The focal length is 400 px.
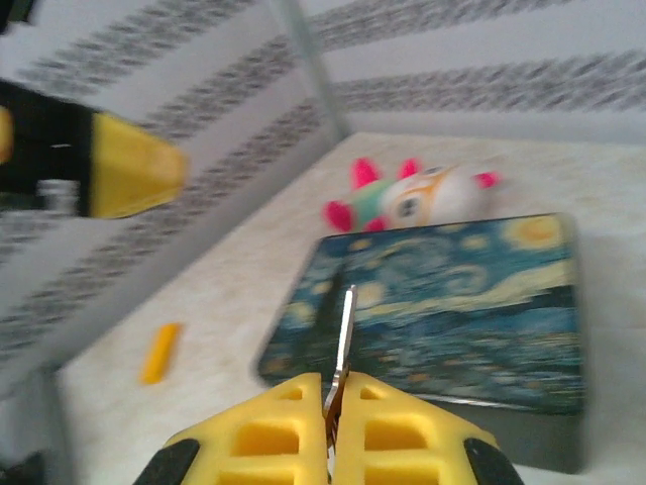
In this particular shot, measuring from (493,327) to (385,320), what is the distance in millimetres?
81

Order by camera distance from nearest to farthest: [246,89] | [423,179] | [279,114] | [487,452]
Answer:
[487,452] → [423,179] → [246,89] → [279,114]

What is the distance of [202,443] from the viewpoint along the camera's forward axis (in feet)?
0.206

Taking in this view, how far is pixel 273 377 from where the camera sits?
32.2cm

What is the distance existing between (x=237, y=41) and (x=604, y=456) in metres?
0.781

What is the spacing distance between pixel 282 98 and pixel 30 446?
703 mm

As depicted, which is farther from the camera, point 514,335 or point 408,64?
point 408,64

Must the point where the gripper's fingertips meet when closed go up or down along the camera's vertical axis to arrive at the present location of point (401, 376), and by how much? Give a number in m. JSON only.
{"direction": "down", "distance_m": 0.054}

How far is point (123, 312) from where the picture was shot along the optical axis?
2.383ft

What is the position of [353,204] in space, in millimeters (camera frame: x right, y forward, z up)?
(41, 533, 56)

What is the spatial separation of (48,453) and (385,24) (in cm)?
77.4

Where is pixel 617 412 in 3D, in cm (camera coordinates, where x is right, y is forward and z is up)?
(21.0, 28.0, -11.8)

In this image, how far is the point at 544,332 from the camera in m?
0.254

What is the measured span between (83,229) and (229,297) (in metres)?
0.289

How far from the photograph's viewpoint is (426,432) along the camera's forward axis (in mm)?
66

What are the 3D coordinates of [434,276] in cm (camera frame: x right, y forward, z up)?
(9.3, 33.1, -2.5)

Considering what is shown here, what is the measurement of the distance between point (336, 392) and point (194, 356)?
1.576ft

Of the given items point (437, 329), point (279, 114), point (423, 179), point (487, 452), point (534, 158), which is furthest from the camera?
point (279, 114)

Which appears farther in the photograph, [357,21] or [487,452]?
[357,21]

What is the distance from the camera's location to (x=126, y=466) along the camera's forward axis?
42.2 cm

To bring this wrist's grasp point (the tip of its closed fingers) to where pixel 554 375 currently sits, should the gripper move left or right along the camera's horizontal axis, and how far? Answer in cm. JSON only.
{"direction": "right", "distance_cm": 13.6}

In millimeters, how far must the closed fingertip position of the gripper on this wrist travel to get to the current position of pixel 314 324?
257

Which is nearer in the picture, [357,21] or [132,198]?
[132,198]

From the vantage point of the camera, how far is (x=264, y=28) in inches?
29.70

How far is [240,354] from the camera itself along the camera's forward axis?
0.483 meters

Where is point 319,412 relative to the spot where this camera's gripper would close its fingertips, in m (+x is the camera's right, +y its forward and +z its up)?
(-0.001, -0.021, 0.005)

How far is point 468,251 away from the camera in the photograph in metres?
0.337
